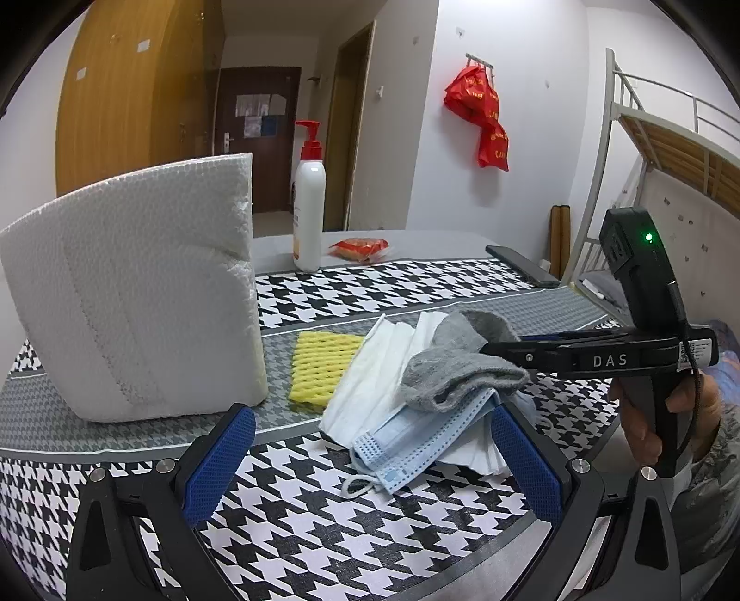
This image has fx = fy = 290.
Is there a white foam block in this image?
Yes
Tell me the distance between the blue face mask located at (x=407, y=444) and the surface at (x=269, y=122). (Use missing if it's out of view.)
388.6 centimetres
